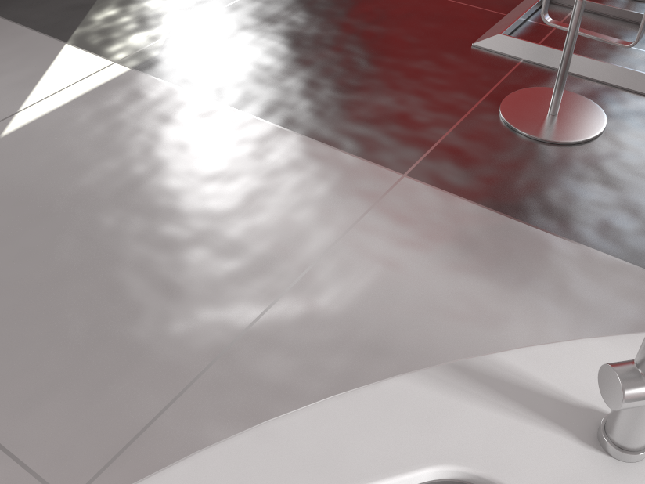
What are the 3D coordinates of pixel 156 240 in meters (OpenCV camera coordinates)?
(-0.53, 0.00, 2.23)

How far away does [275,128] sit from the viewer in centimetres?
272

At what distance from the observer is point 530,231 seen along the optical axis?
2255 mm

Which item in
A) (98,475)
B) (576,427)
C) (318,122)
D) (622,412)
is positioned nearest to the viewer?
(622,412)

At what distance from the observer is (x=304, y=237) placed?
2.24 m

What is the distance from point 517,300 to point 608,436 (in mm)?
1388

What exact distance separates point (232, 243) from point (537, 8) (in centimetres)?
226

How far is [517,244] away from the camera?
221 cm

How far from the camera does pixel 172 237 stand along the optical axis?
2.24 metres

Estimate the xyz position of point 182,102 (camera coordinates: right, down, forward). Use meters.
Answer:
(-0.58, -0.58, 2.87)

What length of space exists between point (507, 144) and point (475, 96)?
14.3 inches

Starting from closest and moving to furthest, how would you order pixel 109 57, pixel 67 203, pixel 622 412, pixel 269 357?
pixel 622 412, pixel 269 357, pixel 67 203, pixel 109 57

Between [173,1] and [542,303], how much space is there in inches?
102

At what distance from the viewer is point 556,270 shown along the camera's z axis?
2.12 metres

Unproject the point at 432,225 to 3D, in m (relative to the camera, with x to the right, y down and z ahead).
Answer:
(0.36, -0.05, 2.28)

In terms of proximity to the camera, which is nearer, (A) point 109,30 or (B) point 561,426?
(B) point 561,426

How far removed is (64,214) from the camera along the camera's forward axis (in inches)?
91.7

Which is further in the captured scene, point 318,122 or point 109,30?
point 109,30

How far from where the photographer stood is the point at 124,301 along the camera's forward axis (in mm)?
2032

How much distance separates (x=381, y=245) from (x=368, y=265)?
0.34ft

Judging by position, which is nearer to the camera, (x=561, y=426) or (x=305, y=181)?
(x=561, y=426)

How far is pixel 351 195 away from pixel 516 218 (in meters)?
0.56

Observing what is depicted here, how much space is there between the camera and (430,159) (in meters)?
2.56
